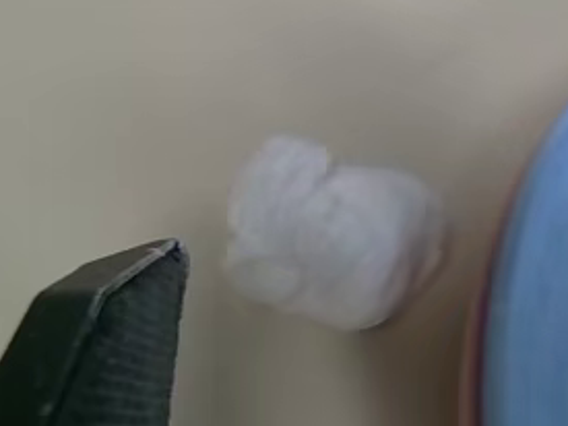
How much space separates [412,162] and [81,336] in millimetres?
107

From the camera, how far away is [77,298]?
77mm

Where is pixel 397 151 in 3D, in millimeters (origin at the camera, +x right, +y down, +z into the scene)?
(24, -13, 168)

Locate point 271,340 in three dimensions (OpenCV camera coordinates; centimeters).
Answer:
(-0.2, 2.2, 14.2)

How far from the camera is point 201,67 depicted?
16.7cm

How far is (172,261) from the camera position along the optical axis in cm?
9.9

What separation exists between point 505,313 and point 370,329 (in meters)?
0.026

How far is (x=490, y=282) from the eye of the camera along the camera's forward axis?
137 mm

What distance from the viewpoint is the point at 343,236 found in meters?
0.138

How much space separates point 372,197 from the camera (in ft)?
0.450

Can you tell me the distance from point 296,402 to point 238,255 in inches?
1.09

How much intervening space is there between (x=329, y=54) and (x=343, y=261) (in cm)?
5.5

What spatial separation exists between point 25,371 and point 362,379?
3.29 inches

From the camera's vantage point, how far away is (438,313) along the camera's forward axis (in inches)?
5.94

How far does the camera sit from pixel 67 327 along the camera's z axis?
7.3cm

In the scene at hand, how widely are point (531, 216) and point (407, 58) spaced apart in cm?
5.6

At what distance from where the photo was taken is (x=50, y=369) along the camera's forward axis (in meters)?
0.068

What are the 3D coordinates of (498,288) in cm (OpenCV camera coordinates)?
(3.6, 1.3, 13.5)
